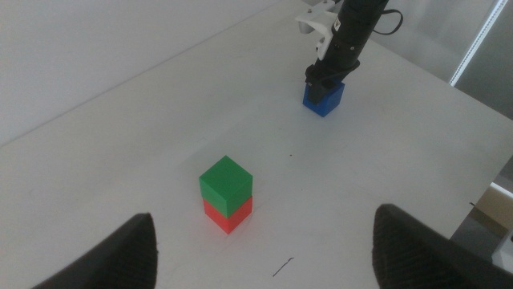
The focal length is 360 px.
Measured from the camera, the green cube is 18.2 inches away.
The green cube is approximately 2.6 inches in width.
